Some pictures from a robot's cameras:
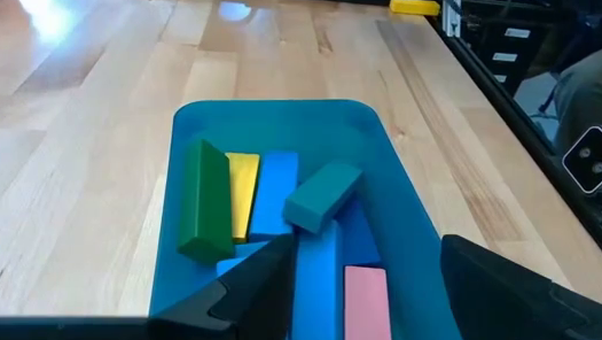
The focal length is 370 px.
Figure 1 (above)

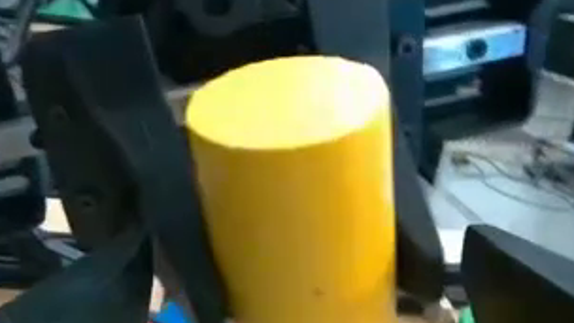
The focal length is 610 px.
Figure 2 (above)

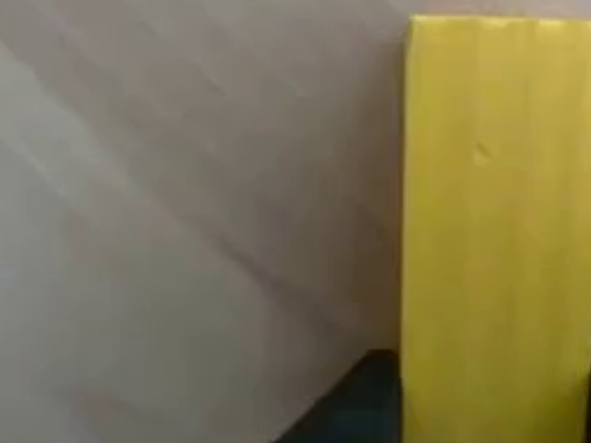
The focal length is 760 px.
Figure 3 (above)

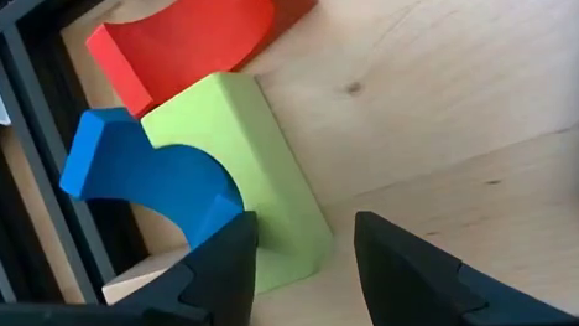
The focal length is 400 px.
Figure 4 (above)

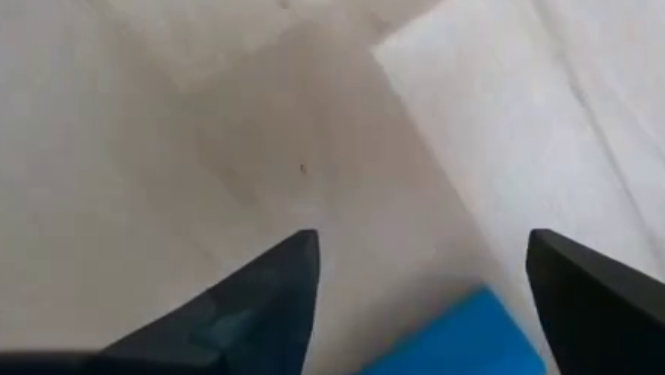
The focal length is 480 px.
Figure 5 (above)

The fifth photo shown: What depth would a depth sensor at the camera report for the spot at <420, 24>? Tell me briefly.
11.9 cm from the camera.
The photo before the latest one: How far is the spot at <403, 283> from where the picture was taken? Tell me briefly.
Estimated at 7.5 cm.
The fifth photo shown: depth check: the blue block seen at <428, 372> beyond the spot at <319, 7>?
Yes.
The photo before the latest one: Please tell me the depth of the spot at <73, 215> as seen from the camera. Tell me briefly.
14.2 cm from the camera.
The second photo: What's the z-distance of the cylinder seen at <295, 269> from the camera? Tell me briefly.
Around 8.4 cm.
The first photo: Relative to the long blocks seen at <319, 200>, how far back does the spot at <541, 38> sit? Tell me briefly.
42.9 cm behind.
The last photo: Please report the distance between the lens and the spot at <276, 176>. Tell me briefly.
Depth: 13.0 cm.
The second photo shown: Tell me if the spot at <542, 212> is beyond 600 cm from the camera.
No.
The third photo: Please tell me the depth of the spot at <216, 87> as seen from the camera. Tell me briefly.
9.4 cm, roughly.
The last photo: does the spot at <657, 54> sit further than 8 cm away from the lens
Yes.
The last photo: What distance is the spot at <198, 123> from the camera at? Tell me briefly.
It's about 12.5 cm away.
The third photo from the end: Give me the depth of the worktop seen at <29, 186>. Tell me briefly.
About 9.9 cm.
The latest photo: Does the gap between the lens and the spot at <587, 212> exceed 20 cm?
No.
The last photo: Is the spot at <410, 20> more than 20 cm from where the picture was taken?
No.
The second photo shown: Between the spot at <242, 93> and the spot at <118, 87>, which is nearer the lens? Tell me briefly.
The spot at <242, 93> is closest.
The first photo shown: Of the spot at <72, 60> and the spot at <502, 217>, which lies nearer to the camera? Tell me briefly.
Looks like the spot at <502, 217>.
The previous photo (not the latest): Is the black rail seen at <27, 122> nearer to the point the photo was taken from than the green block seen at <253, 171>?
No.
